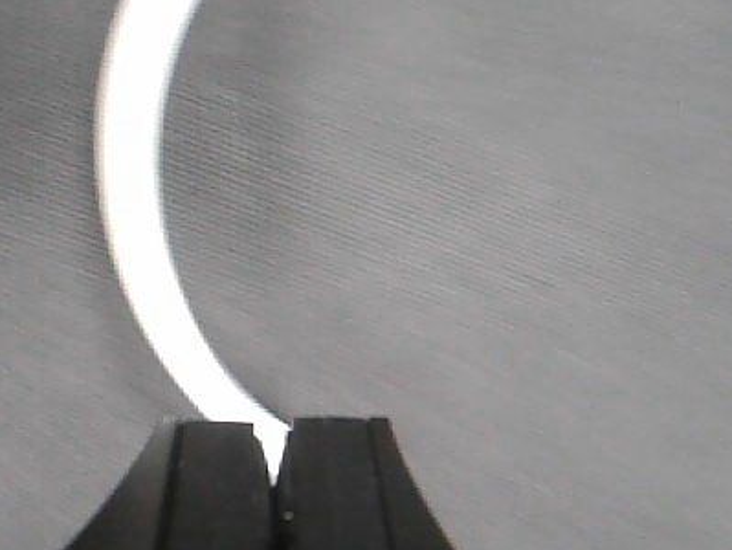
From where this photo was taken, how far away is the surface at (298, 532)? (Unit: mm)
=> 85 millimeters
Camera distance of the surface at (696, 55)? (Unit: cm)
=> 21.4 centimeters
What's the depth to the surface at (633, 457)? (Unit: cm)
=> 23.7 centimeters
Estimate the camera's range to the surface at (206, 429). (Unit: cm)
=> 10.3 centimeters
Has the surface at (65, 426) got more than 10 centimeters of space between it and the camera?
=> yes
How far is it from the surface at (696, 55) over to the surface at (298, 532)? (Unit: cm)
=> 16.9 centimeters
